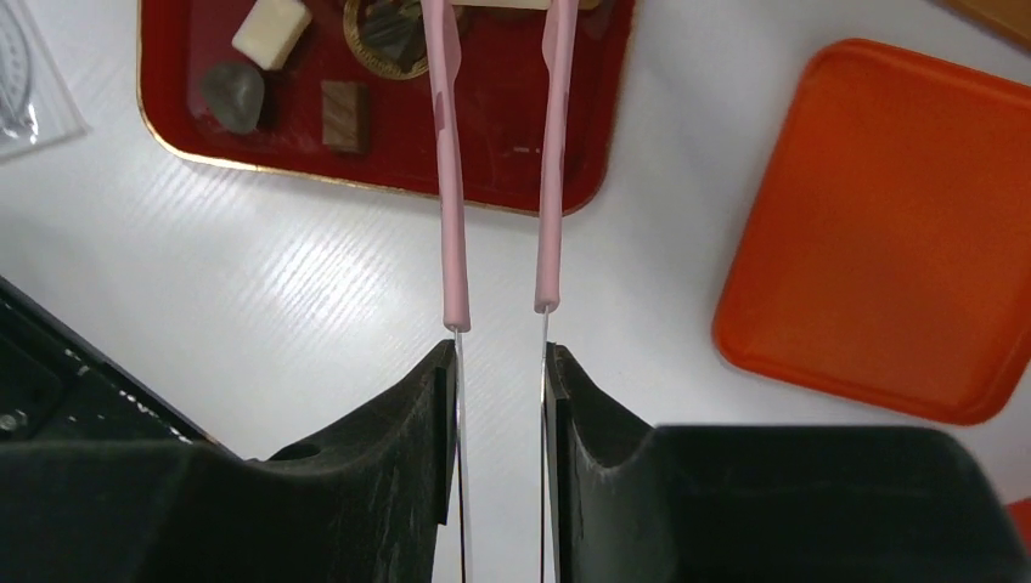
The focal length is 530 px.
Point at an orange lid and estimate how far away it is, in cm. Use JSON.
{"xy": [874, 310], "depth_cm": 31.0}
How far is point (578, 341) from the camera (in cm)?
31.2
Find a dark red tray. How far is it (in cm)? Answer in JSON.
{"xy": [187, 27], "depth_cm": 26.7}
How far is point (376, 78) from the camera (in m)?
0.275
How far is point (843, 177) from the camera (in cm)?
29.3
